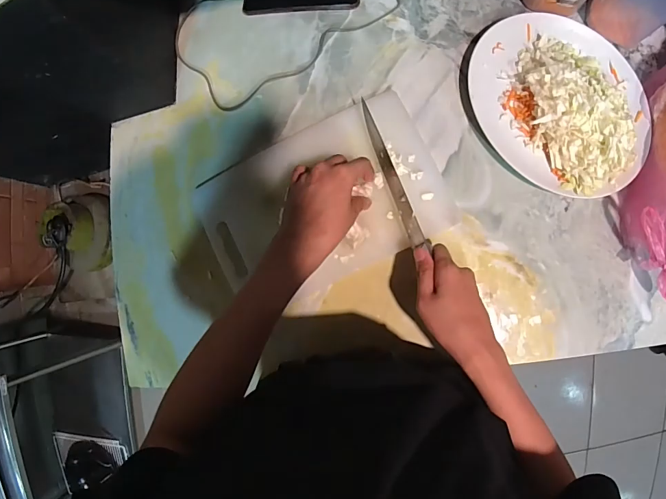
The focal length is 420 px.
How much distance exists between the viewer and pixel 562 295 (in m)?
0.488

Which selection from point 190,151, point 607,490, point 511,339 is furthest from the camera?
point 190,151

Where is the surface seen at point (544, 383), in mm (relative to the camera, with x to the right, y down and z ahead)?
(775, 472, 1347)

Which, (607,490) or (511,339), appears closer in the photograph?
(607,490)

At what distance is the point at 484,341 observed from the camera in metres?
0.386

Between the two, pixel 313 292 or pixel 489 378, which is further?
pixel 313 292

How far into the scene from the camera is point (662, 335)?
469mm

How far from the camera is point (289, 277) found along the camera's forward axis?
387mm

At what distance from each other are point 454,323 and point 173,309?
36.7cm

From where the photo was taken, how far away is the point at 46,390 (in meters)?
1.438

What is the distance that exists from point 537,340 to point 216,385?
1.290 ft

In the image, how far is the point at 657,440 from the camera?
1.284 metres

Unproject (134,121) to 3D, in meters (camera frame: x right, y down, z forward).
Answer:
(-0.293, -0.199, 0.559)

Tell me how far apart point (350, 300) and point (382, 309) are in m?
0.040

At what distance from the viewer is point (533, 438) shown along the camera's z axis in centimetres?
34.9

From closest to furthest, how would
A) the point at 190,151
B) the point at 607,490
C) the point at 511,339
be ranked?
1. the point at 607,490
2. the point at 511,339
3. the point at 190,151

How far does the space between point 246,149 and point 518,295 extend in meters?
0.395

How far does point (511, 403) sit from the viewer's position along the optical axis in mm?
360

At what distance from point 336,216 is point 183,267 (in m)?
0.253

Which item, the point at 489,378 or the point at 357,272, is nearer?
the point at 489,378

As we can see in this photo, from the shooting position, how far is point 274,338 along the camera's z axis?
1.788 ft

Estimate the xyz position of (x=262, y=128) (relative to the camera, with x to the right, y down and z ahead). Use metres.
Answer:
(-0.092, -0.161, 0.533)

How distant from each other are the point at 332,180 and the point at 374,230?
4.86 inches
